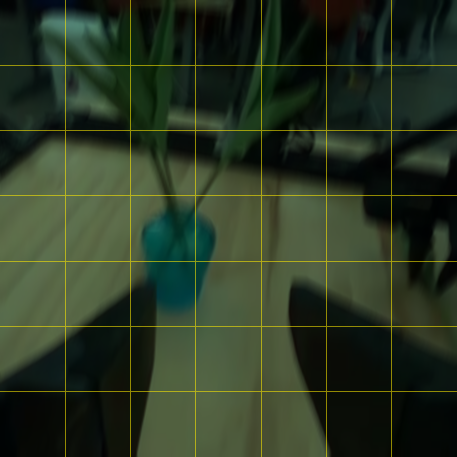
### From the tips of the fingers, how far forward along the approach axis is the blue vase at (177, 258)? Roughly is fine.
Looks like 25 cm.

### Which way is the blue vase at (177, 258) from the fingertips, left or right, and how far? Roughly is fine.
I'd say 2 cm left.

